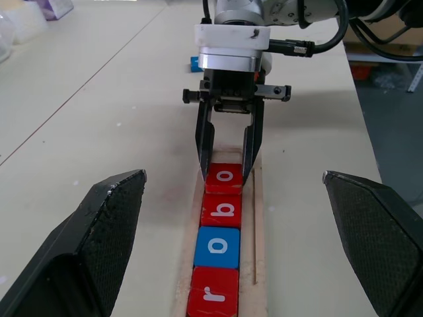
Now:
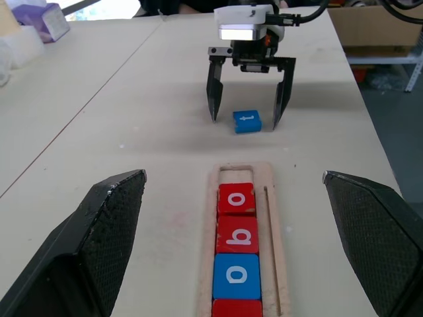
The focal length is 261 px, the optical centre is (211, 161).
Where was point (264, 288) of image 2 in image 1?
[243, 259]
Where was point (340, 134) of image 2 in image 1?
[329, 123]
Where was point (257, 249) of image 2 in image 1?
[239, 223]
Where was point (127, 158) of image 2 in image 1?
[123, 135]
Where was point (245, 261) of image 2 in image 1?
[227, 234]
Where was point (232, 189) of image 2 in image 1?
[221, 168]
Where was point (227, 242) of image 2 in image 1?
[211, 214]
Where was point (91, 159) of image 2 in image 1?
[88, 135]
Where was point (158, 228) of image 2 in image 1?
[148, 201]
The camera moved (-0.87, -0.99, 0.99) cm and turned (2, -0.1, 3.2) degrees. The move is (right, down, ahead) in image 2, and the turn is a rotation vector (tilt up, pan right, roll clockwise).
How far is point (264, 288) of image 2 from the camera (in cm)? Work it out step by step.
In image 1: (243, 259)
Lens distortion: small
Without the rotation = (243, 259) rotated by (-2, 0.1, -3.2) degrees = (250, 268)
Disparity in y = 268 - 288 = -20 px
Pixels from centre = 268 - 161 = 107 px
Depth = (focal length × move down - pixels from centre × move ahead) / disparity = (261 × (-0.99) - 107 × 0.99) / (-20) = (-258.39 - 105.93) / (-20) = -364.32 / (-20) = 18.2 cm
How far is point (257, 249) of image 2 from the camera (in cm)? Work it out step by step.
In image 1: (239, 223)
Lens distortion: small
Without the rotation = (239, 223) rotated by (-2, 0.1, -3.2) degrees = (243, 231)
Disparity in y = 231 - 249 = -18 px
Pixels from centre = 231 - 161 = 70 px
Depth = (focal length × move down - pixels from centre × move ahead) / disparity = (261 × (-0.99) - 70 × 0.99) / (-18) = (-258.39 - 69.3) / (-18) = -327.69 / (-18) = 18.2 cm
